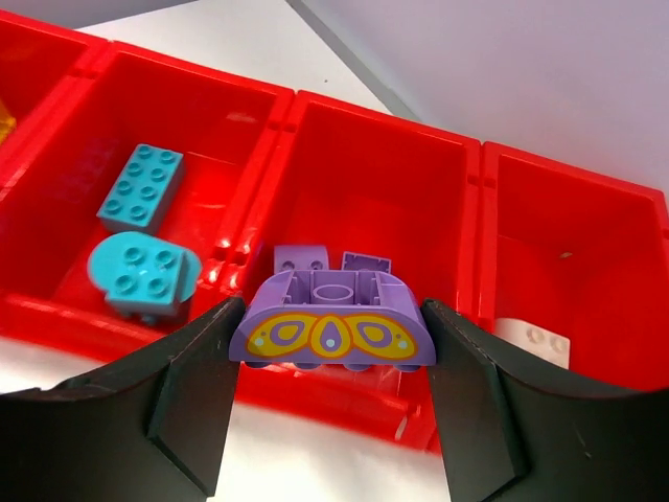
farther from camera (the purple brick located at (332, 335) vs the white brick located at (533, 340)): white brick
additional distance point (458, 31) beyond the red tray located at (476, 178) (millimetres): 82
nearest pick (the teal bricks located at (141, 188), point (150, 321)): point (150, 321)
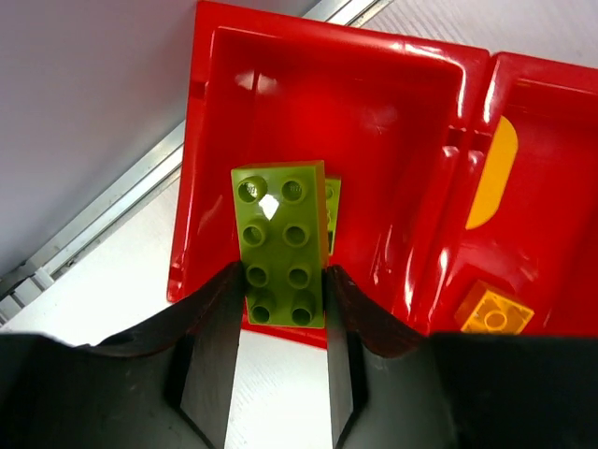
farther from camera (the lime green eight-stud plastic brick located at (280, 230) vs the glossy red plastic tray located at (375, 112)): glossy red plastic tray
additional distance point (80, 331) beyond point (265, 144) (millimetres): 62
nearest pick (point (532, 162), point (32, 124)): point (32, 124)
